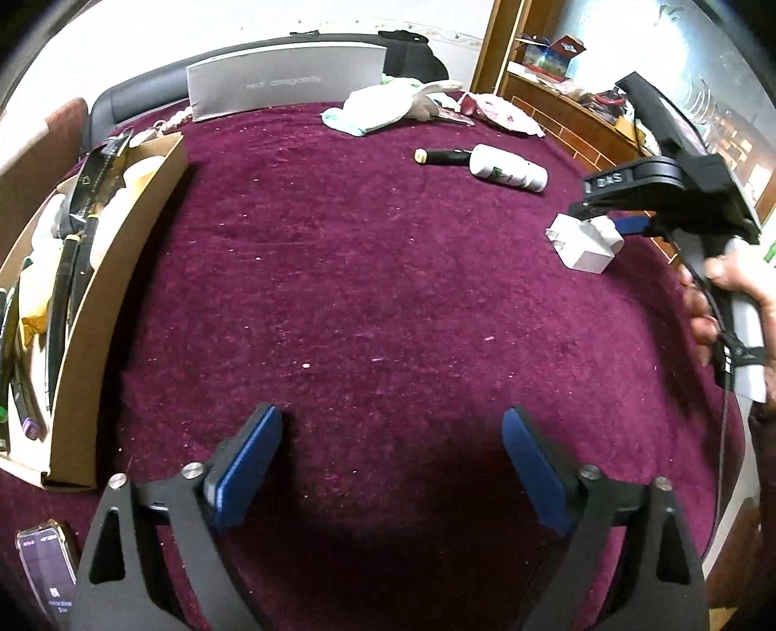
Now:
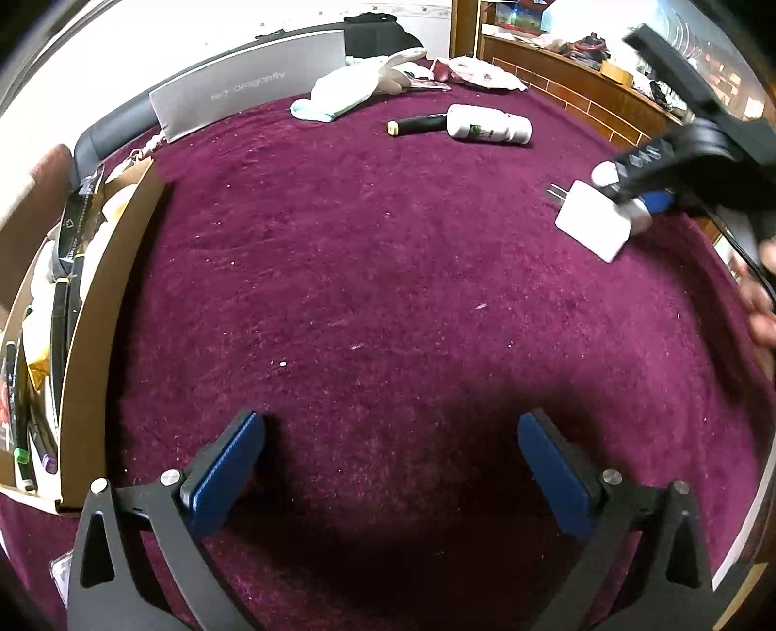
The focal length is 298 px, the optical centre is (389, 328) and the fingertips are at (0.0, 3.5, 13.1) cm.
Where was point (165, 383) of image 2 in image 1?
[176, 365]
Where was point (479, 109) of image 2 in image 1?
[503, 153]
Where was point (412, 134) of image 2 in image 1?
[438, 165]
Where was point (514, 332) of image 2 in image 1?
[516, 364]
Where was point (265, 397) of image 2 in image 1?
[285, 394]
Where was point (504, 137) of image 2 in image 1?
[521, 183]
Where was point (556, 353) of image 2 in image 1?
[549, 386]
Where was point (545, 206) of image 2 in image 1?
[550, 254]
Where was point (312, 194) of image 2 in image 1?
[341, 206]
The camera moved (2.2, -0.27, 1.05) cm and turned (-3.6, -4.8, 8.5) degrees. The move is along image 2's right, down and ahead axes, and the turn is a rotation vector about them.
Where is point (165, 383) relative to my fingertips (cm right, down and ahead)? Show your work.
In image 1: (176, 365)
Lens distortion: too large to triangulate
Depth ≈ 11.6 cm
Right of the camera ≈ -11.2 cm
Down from the camera ≈ 2.8 cm
From the fingertips = (right, down, depth) - fingertips = (-11.2, 2.8, 11.6) - (0.0, 3.5, 13.1) = (-11.2, -0.7, -1.5) cm
Between the fingers? no
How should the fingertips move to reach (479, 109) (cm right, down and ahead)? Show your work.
In image 1: (503, 153)
Lens distortion: too large to triangulate
Depth ≈ 20.6 cm
Right of the camera ≈ 8.2 cm
Down from the camera ≈ -19.7 cm
From the fingertips = (right, down, depth) - fingertips = (8.2, -19.7, 20.6) - (0.0, 3.5, 13.1) = (8.2, -23.2, 7.5) cm
Between the fingers? no
